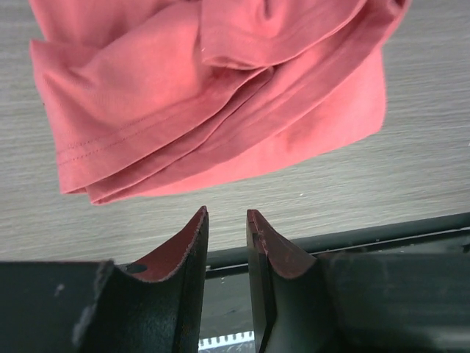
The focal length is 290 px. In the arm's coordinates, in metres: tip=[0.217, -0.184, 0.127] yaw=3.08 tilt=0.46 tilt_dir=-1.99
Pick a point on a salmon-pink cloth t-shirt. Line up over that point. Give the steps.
Salmon-pink cloth t-shirt: at (170, 95)
Spot straight below the gripper: (207, 141)
Error right in the picture ≈ -0.026 m
Error up in the picture ≈ 0.050 m
Picture right, in the arm's axes = (cos(yaw), sin(yaw)) = (cos(3.08), sin(3.08)) = (-0.998, 0.062)
Picture up, in the arm's axes = (-sin(yaw), cos(yaw)) = (-0.062, -0.998)
Move = error right × picture right + error up × picture up = -0.026 × (-0.998, 0.062) + 0.050 × (-0.062, -0.998) = (0.023, -0.052) m
Target = tip + move = (0.217, -0.184) + (0.023, -0.052) = (0.240, -0.236) m
Distance to move = √(0.023² + (-0.052)²) = 0.057 m
Lined up before the move (within 0.02 m)? 0.057 ≥ 0.02, so no
